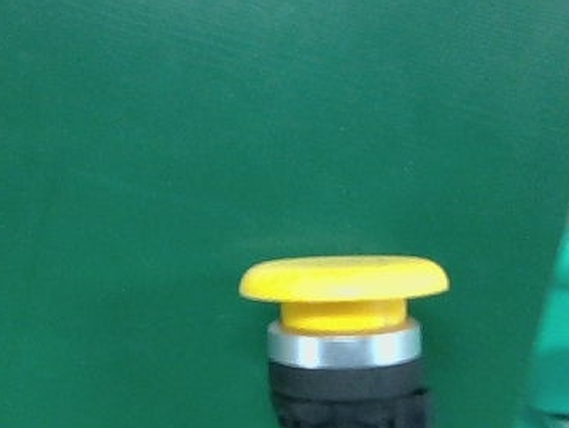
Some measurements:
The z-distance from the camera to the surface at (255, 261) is 16.9 cm.
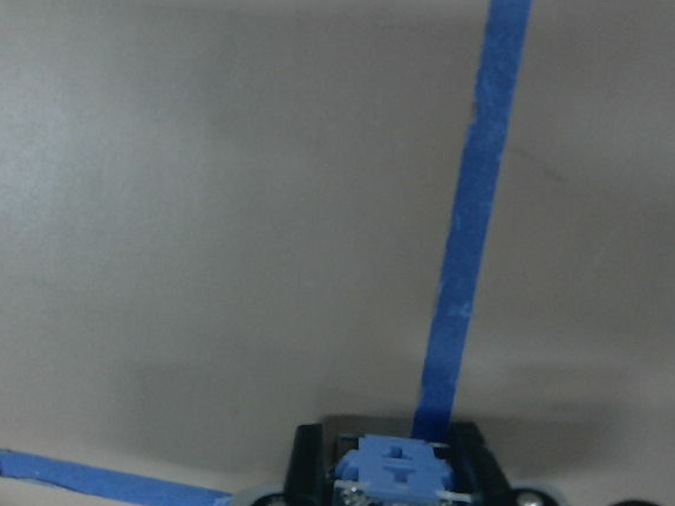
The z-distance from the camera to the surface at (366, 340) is 15.1 cm.
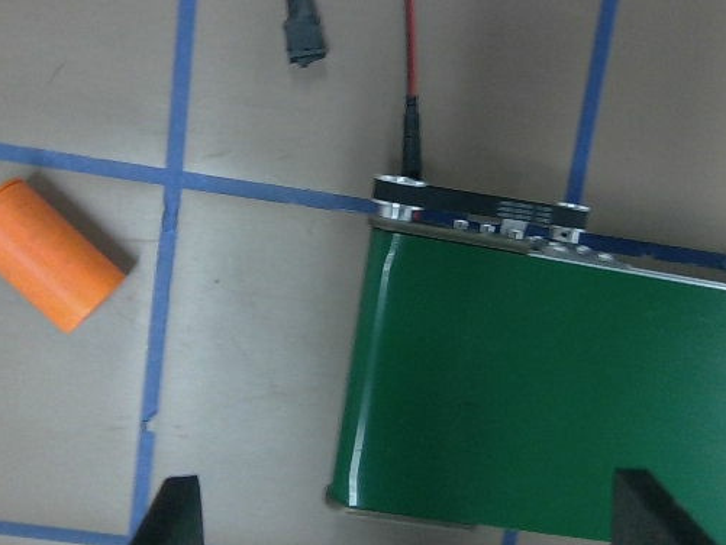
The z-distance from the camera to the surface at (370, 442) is 35.4 cm.
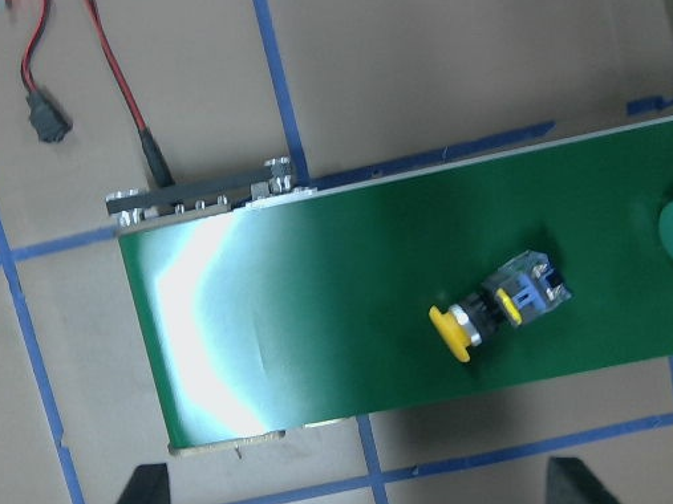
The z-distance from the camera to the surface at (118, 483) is 48.9 cm.
